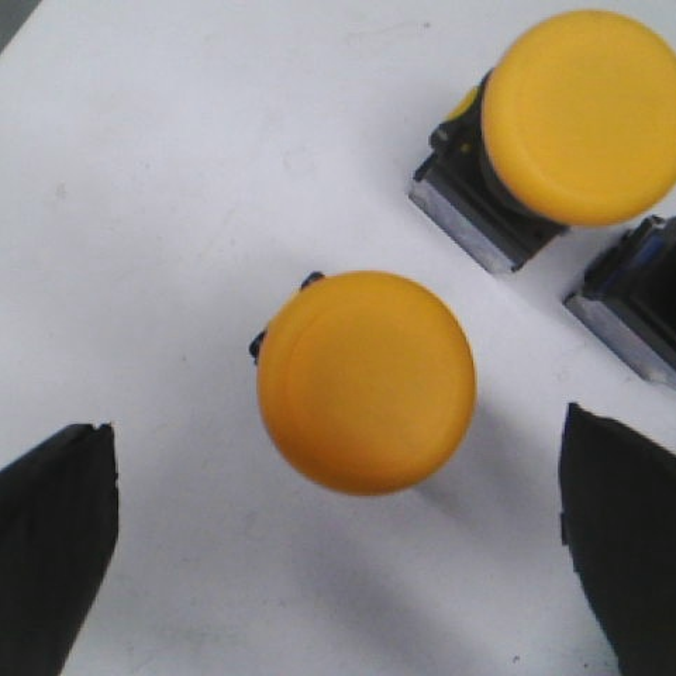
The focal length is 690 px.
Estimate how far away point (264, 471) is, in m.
0.191
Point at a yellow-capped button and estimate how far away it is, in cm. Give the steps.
Location: (366, 365)
Endpoints: (366, 272), (366, 493)
Size in the image = 493 - 272 = 221 px
Real size ≈ 3.8 cm
Depth = focal length × real size / size in the image = 690 × 3.8 / 221 = 11.9 cm
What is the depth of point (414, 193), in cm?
19.1
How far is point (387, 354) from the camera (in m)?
0.119
